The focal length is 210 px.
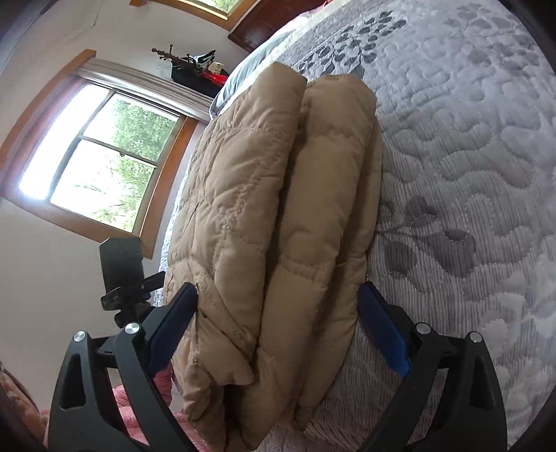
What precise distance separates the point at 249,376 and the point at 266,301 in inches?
1.71

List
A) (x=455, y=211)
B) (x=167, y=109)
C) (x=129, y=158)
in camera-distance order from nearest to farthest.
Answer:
(x=455, y=211) < (x=129, y=158) < (x=167, y=109)

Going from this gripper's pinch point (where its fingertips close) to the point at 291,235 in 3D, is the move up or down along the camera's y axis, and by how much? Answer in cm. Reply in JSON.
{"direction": "up", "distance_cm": 3.3}

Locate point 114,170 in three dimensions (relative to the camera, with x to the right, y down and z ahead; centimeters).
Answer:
(-140.2, -48.0, 135.1)

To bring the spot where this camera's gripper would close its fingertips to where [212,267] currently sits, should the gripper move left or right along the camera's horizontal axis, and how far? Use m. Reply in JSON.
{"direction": "left", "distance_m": 0.036}

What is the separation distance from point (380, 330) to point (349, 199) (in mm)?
63

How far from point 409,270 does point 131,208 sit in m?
1.831

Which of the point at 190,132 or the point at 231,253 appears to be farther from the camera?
the point at 190,132

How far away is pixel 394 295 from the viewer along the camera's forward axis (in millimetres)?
93

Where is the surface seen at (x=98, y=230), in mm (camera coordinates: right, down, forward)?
(-1344, 27, 1151)

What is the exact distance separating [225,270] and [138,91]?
2280 millimetres

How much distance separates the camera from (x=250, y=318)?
9.5 cm

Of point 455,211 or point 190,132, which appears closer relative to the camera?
point 455,211

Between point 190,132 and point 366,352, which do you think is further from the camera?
point 190,132

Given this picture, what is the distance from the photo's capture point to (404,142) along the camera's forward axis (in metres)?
0.109

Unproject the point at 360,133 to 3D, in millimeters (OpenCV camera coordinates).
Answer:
(42, -49, 97)

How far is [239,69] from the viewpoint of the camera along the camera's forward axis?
837mm

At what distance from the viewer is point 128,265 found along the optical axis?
0.923 ft

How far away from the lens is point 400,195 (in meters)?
0.106

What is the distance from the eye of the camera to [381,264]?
105 millimetres

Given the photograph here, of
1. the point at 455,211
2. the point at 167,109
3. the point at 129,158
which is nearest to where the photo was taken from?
the point at 455,211

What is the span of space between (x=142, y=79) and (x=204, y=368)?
235.9cm

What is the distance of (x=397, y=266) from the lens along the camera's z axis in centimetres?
9.7

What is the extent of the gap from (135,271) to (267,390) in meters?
0.313

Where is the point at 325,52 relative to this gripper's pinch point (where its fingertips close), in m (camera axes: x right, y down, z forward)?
(0.066, -0.290, 0.096)

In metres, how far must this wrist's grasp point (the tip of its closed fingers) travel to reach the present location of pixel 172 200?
1.684

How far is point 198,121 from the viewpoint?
1.852m
